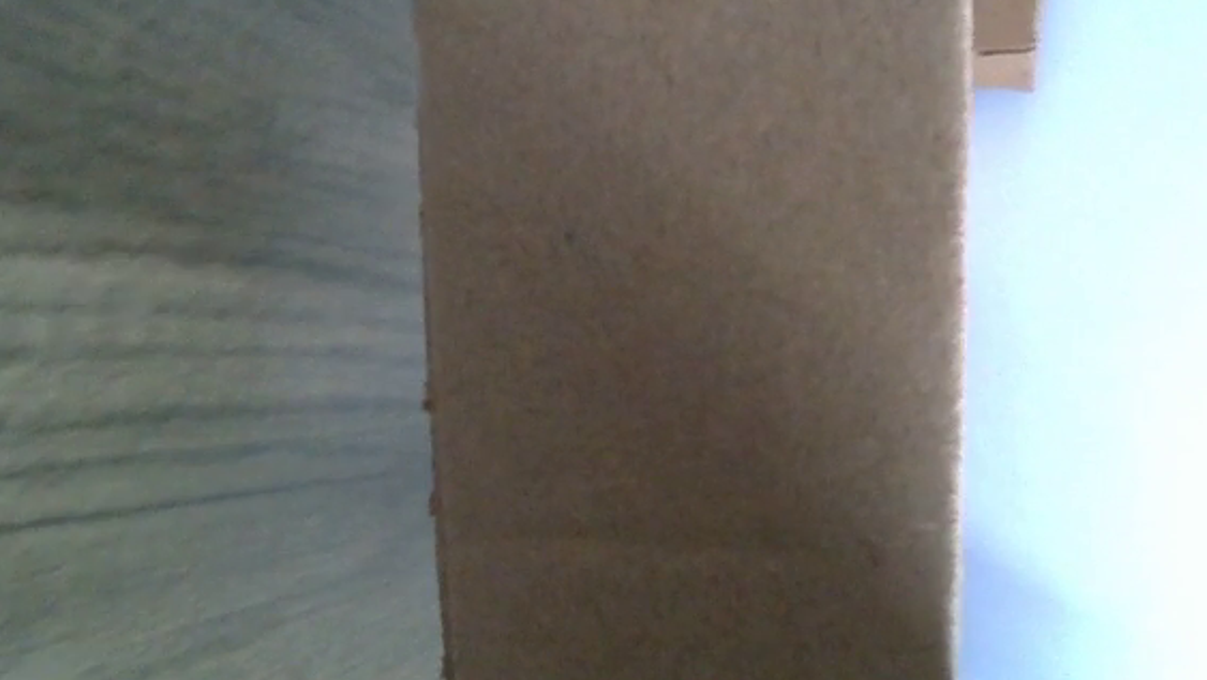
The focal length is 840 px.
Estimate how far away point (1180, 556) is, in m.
0.653
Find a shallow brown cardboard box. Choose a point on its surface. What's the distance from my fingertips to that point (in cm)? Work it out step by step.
Where the fingertips would meet: at (697, 669), depth ≈ 9.5 cm
Shallow brown cardboard box: at (695, 50), depth ≈ 5.0 cm
Ahead = object depth - fingertip depth = 5.0 - 9.5 = -4.5 cm
Right of the fingertips ≈ 0.0 cm
Down from the fingertips ≈ -5.3 cm
Total distance = √(ahead² + right² + down²) = √((-4.5)² + 0.0² + (-5.3)²) = 7.0 cm
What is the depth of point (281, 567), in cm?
23.0
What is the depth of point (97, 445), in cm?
17.9
